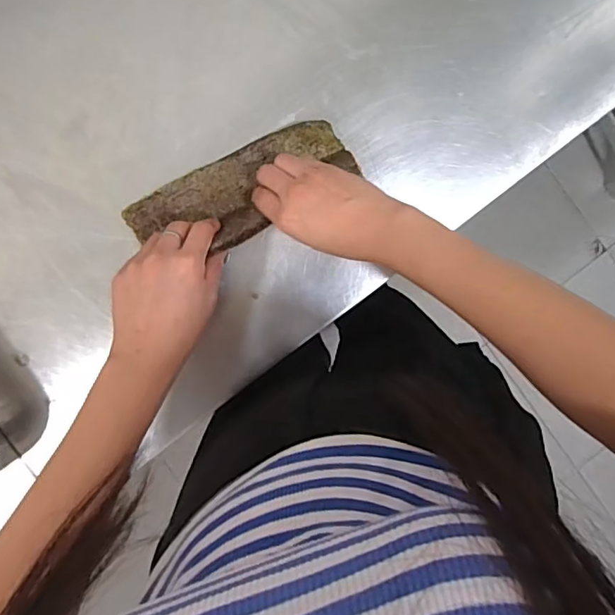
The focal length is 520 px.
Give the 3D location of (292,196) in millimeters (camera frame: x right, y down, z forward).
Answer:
(-11, -91, 395)

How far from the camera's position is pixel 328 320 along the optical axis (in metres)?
0.489

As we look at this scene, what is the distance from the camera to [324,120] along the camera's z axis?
1.459 ft

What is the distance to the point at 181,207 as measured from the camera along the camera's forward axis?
0.469 metres

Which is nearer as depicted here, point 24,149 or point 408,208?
point 408,208

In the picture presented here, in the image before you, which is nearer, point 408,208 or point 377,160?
point 408,208

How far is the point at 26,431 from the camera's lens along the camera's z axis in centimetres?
52.4

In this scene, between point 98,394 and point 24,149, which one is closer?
point 98,394

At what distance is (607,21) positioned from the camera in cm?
44.3

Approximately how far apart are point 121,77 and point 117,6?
2.52 inches

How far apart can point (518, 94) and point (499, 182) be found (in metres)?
0.088

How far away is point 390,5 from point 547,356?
0.337 metres

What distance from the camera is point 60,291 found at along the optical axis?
0.481 metres

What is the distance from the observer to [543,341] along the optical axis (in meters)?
0.327

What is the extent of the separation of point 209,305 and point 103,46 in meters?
0.252

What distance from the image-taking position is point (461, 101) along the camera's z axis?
1.497 feet

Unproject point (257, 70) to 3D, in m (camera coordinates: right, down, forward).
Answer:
(-0.046, -0.221, 0.444)

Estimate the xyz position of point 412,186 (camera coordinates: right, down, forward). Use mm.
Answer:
(100, -119, 471)

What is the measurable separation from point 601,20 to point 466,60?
141 millimetres

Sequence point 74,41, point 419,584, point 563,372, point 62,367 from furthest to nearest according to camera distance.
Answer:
point 62,367 → point 74,41 → point 563,372 → point 419,584

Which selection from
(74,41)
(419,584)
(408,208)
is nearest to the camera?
(419,584)

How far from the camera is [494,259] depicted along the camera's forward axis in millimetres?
344

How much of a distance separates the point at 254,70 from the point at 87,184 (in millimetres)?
181
